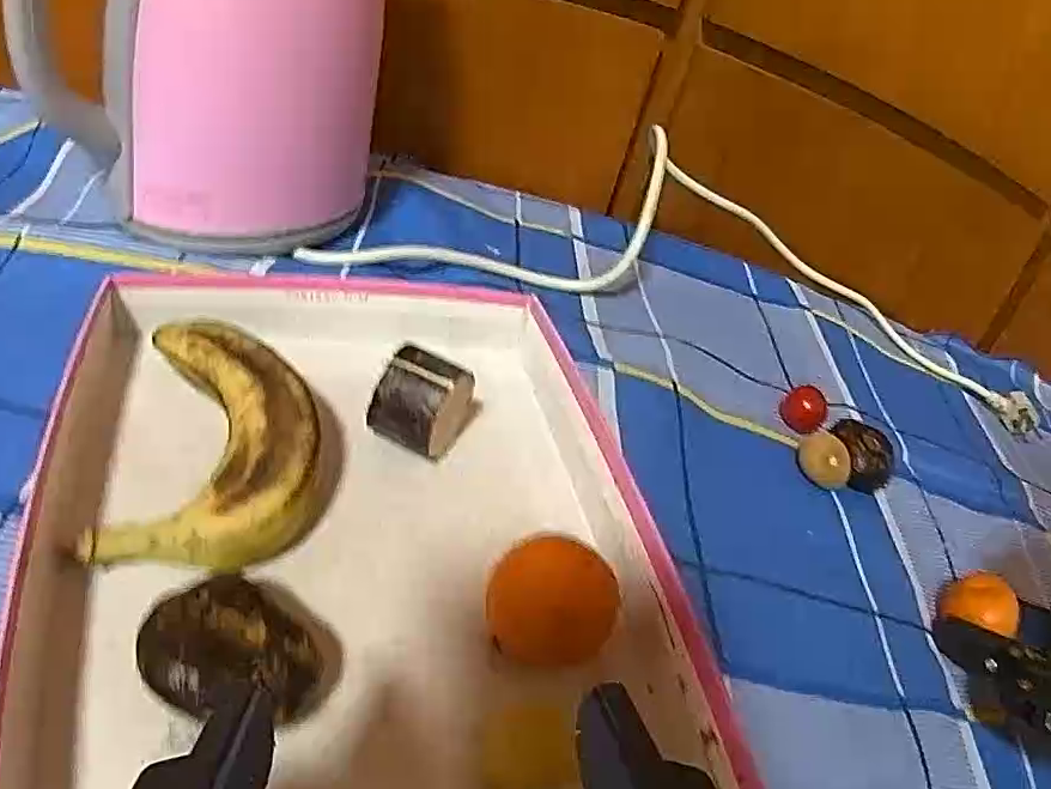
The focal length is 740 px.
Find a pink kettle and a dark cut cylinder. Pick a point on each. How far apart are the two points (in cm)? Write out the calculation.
Pink kettle: at (249, 17), depth ~ 26.5 cm
Dark cut cylinder: at (420, 416), depth ~ 25.0 cm
Difference in the image plane ~ 19.7 cm
Depth difference = 26.5 - 25.0 = 1.5 cm
Total distance = sqrt(difference in the image plane**2 + depth difference**2) = sqrt(19.7**2 + 1.5**2) = 19.8 cm
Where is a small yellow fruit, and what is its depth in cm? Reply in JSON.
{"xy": [524, 746], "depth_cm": 17.8}
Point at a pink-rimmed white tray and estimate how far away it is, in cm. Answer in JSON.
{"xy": [607, 461], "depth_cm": 25.3}
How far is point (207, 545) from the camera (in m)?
0.21
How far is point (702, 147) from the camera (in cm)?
46.9
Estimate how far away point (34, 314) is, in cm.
29.7
